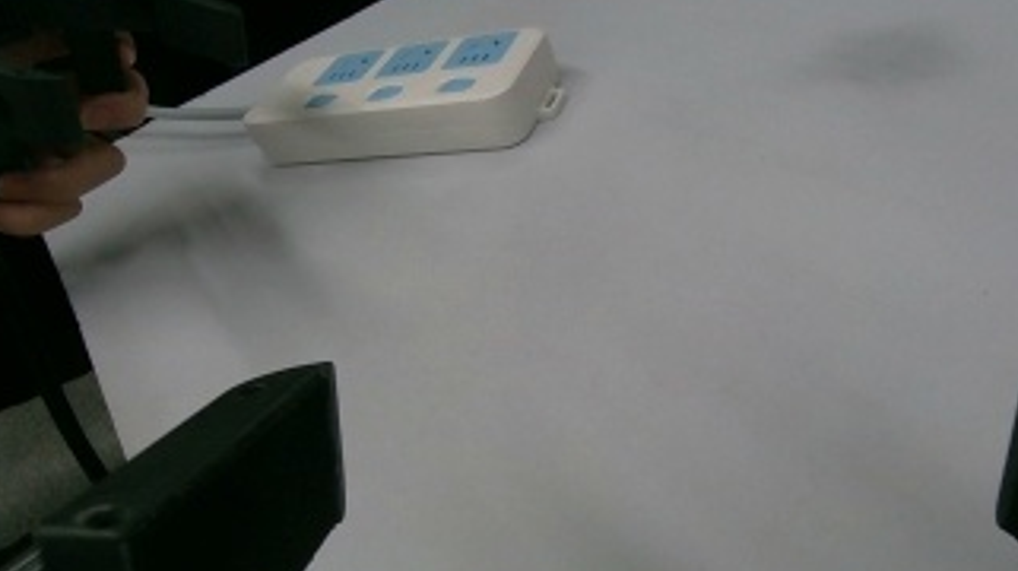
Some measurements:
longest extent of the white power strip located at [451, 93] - 169mm
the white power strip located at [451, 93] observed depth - 321mm
